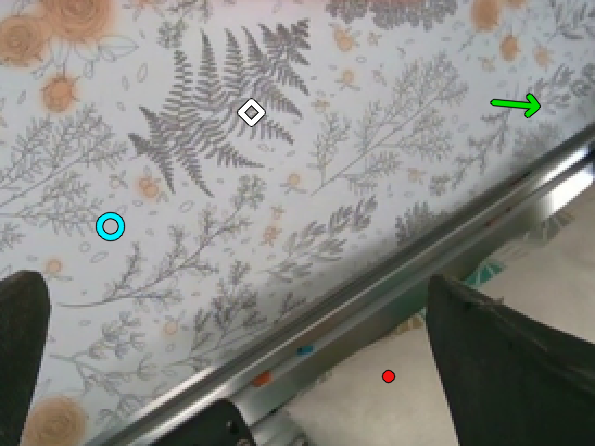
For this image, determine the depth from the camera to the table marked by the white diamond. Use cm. 43.0 cm
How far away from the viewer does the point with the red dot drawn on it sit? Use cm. 36.6 cm
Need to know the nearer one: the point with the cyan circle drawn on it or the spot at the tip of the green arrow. the point with the cyan circle drawn on it
